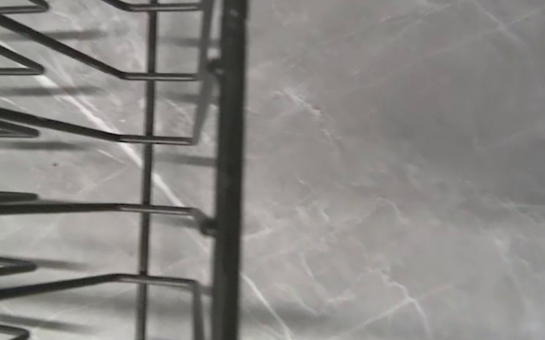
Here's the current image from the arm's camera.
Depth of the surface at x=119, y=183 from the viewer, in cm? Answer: It's roughly 20 cm from the lens.
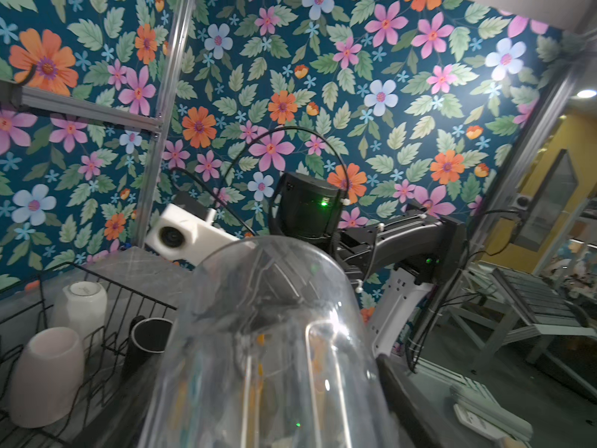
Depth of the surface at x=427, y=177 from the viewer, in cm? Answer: It's roughly 77 cm from the lens.
